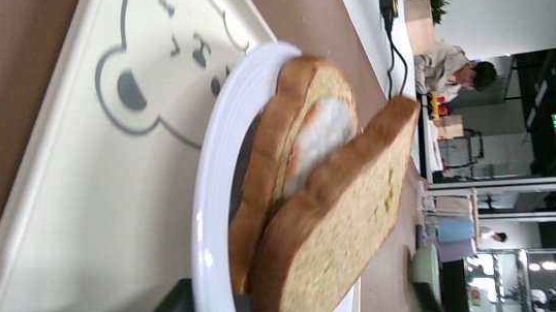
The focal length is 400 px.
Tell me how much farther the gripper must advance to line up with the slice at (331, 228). Roughly 3.8 centimeters.
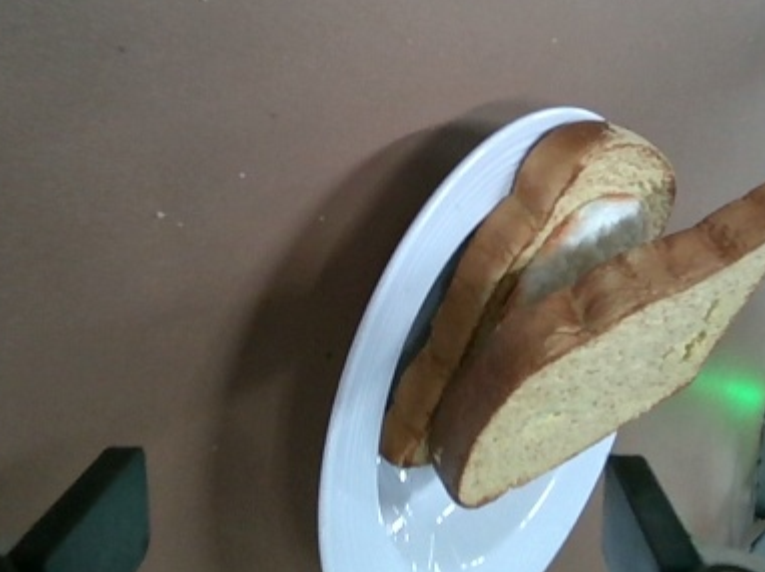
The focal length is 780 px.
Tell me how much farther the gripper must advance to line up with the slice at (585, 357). Roughly 8.0 centimeters.
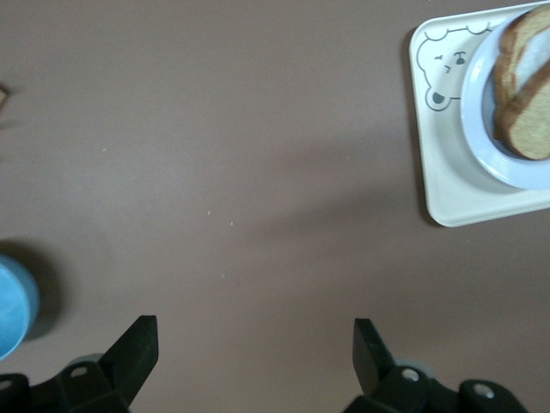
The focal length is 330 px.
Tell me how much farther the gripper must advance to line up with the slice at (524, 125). Roughly 25.0 centimeters.
